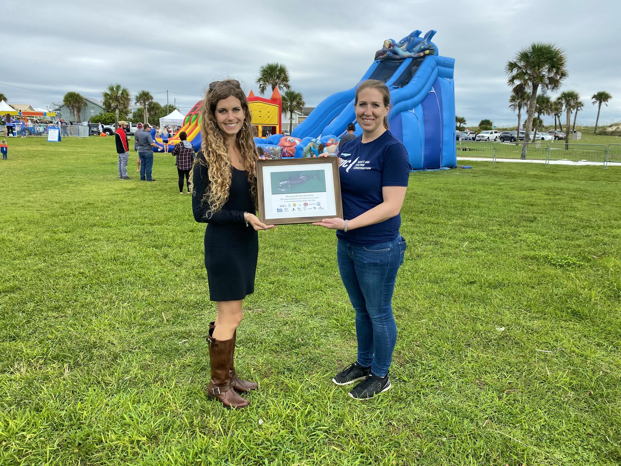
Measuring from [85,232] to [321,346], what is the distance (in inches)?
192

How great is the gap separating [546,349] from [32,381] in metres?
3.88

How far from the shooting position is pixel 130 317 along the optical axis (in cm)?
360

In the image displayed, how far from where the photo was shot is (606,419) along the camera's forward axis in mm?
2412

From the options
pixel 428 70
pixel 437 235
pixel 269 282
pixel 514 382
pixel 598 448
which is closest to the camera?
pixel 598 448

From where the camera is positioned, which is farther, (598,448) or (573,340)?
(573,340)

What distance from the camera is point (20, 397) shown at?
2516 mm

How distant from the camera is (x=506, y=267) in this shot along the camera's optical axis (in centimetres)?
495

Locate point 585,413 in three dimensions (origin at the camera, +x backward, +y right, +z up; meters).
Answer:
(-2.47, 1.75, -1.14)

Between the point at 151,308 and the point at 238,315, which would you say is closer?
the point at 238,315

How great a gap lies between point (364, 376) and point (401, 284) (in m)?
1.78

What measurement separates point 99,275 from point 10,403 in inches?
86.9

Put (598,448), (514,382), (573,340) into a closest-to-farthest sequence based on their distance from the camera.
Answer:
1. (598,448)
2. (514,382)
3. (573,340)

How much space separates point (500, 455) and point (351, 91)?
53.6ft

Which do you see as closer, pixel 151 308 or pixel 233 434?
pixel 233 434

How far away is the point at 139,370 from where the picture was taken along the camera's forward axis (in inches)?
112

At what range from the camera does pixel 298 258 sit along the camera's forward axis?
5250mm

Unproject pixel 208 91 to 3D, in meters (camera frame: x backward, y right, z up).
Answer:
(-2.29, -0.60, 0.83)

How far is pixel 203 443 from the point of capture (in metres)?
2.18

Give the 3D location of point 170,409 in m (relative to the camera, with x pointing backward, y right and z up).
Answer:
(-2.46, -0.89, -1.12)

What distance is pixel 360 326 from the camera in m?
2.73

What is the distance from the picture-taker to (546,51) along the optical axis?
82.6 ft

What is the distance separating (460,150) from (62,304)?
97.7 ft
